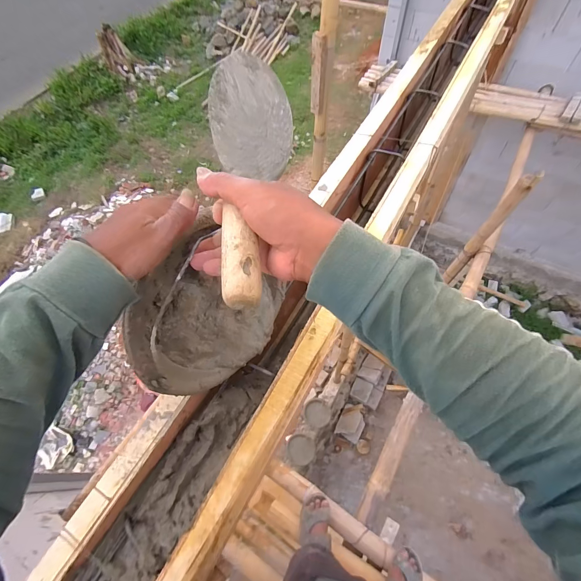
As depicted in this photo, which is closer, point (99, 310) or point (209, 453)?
point (99, 310)

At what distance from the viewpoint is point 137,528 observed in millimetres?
429

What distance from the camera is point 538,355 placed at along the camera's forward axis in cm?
19.4

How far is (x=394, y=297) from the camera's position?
0.209 metres

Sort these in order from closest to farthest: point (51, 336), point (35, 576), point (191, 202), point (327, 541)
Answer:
1. point (51, 336)
2. point (191, 202)
3. point (35, 576)
4. point (327, 541)

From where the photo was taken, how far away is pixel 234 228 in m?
0.242

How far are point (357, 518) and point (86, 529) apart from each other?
1107 millimetres

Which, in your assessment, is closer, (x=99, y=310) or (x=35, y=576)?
(x=99, y=310)

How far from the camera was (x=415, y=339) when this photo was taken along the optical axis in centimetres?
21.2

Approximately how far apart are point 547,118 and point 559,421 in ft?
8.224

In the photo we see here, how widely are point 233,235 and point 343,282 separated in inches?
3.52

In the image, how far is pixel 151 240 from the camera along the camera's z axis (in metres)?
0.256

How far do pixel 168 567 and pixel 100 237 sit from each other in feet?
1.275

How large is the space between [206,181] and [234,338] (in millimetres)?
279

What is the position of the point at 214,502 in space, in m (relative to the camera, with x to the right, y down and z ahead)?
(-0.097, 0.269, 0.402)

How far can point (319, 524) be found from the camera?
113.7cm

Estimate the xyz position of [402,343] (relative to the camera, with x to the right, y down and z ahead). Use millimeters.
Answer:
(77, 37, 218)

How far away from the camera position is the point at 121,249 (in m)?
0.242

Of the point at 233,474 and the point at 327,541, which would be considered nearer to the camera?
the point at 233,474

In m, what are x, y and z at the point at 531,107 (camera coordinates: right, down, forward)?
(1.466, -1.112, 1.938)

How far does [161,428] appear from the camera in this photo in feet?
1.488

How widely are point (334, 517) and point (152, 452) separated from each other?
995mm

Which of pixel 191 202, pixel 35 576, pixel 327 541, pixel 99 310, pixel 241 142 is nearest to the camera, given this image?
pixel 99 310
